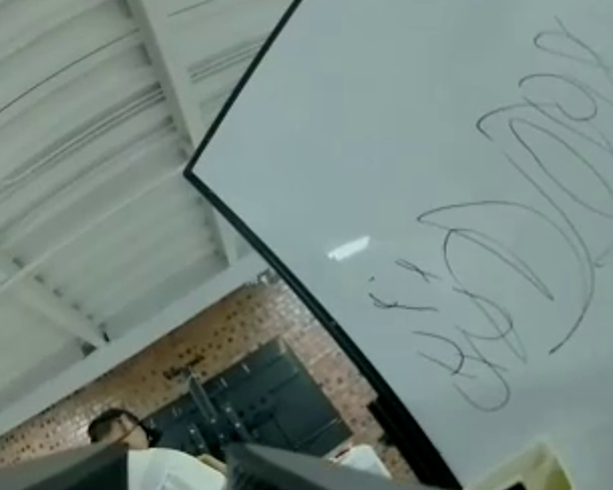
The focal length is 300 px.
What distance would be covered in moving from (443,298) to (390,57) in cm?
35.3

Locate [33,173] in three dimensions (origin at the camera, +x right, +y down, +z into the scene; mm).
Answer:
(-1443, -473, 1207)

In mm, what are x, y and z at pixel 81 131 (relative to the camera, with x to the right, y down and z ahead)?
(-1161, -690, 1320)

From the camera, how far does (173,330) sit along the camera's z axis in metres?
2.44

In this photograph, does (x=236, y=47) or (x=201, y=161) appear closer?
(x=201, y=161)

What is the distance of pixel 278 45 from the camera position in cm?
56.7

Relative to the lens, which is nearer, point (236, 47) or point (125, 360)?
point (236, 47)

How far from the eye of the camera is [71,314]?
188.4cm

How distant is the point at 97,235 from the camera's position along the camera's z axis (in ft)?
5.89

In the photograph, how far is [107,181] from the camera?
163.2 centimetres

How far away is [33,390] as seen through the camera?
73.81 inches

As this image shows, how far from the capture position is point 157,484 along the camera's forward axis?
23.11 inches

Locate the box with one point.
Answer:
[537,488]

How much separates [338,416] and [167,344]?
1.61 metres

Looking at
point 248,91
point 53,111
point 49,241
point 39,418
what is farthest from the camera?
point 39,418

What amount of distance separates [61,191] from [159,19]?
112.4 cm

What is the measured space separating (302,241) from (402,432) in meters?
0.30

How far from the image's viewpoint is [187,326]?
2466mm
